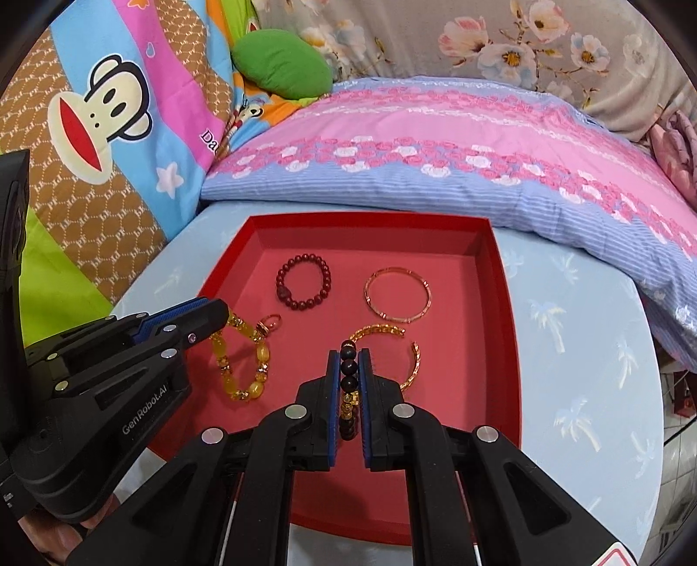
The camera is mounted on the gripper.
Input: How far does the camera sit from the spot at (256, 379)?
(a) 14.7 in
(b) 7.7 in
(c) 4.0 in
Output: (b) 7.7 in
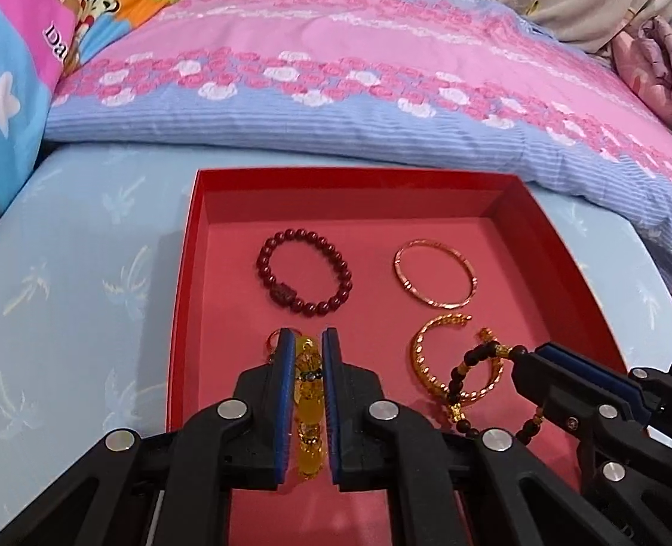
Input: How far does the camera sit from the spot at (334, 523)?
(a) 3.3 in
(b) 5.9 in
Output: (b) 5.9 in
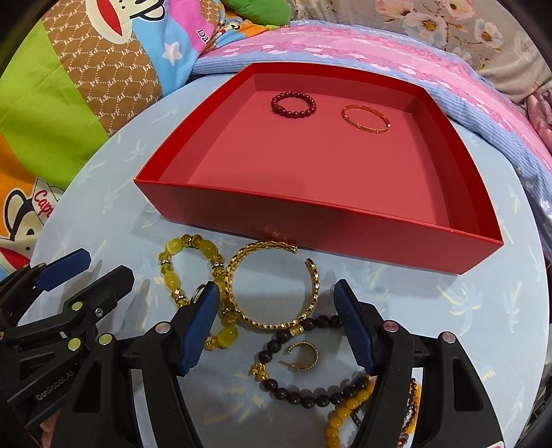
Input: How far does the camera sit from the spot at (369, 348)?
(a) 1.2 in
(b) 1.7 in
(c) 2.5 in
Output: (c) 2.5 in
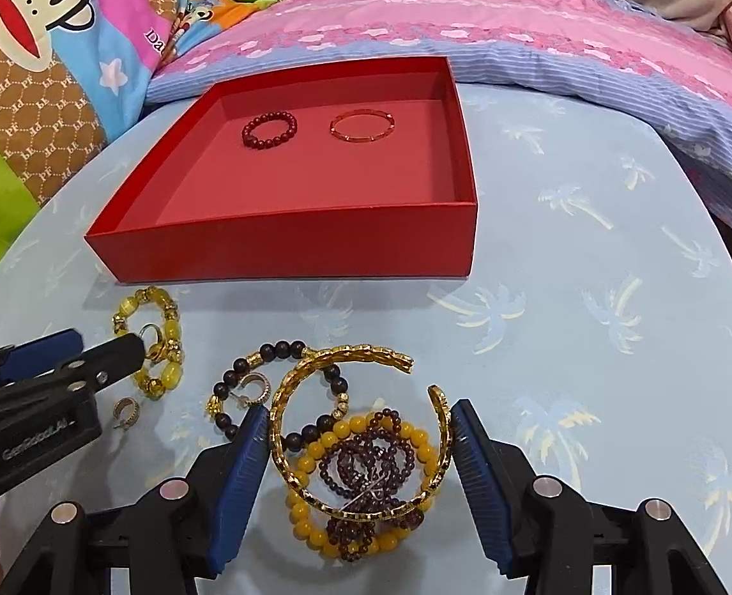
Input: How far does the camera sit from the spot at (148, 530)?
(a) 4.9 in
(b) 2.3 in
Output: (b) 2.3 in
